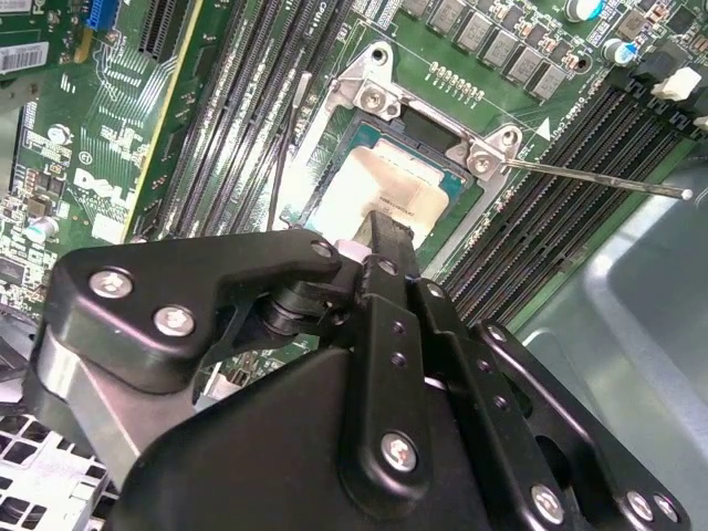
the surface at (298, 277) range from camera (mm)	107
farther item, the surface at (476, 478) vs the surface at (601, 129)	surface at (601, 129)
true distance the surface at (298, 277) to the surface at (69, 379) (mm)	51
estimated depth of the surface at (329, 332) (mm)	119
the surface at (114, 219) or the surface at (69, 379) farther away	surface at (114, 219)
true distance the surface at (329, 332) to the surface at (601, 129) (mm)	127
